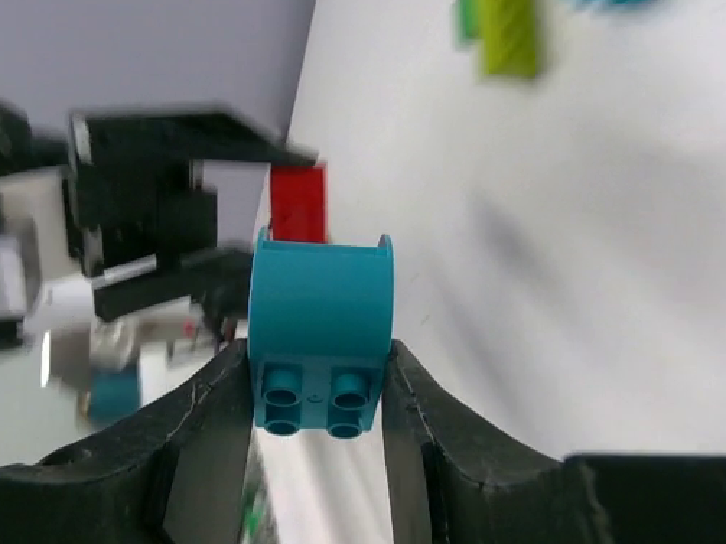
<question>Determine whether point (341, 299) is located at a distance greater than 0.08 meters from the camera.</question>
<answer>Yep.</answer>
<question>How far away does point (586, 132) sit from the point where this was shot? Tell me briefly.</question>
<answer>Roughly 0.309 meters from the viewpoint.</answer>
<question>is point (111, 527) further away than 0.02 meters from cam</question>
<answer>Yep.</answer>
